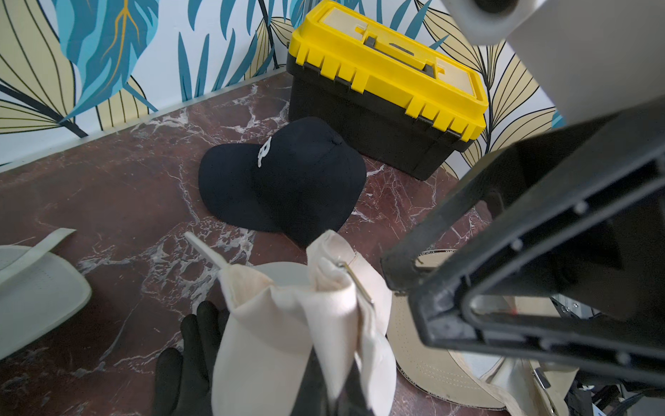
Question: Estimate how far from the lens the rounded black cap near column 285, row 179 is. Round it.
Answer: 31 cm

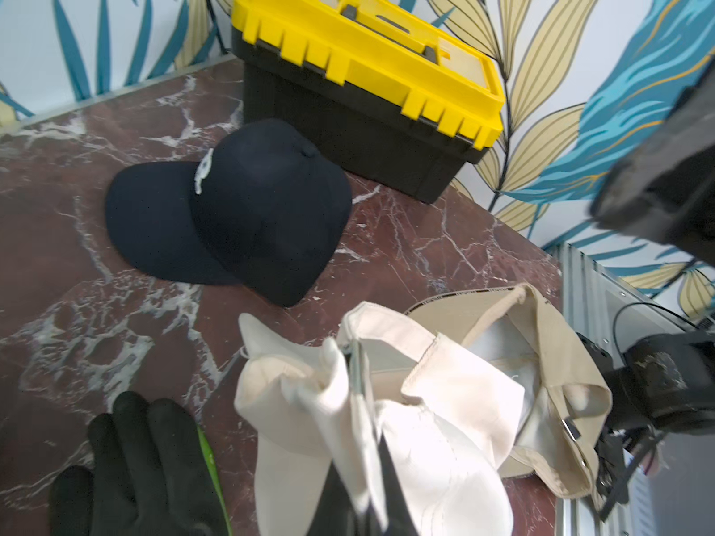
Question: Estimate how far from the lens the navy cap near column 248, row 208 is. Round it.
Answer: 28 cm

